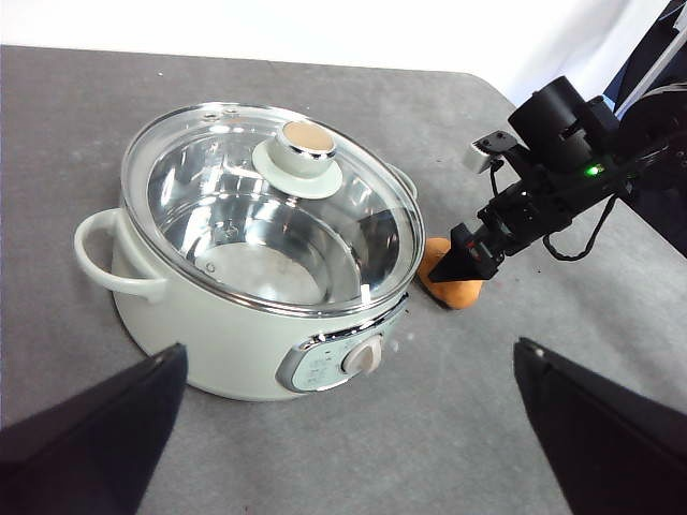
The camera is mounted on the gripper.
how far away is the pot at (215, 333) from the camera in this shot
In centimeters, please. Return JSON. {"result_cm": 32.7}
How far is the spot at pixel (144, 455) from the pot at (215, 333) in centimeters? Return JSON. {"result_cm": 22.4}
depth from camera for the spot at pixel (33, 238)
In centimeters, please. Return JSON. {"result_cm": 44.9}
I'm wondering how far the spot at pixel (453, 72) is from the spot at pixel (33, 238). In centimeters, please. Return JSON. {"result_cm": 95.8}
What distance is the spot at pixel (144, 455) from the camera at in centimeters? Return JSON. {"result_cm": 10.8}
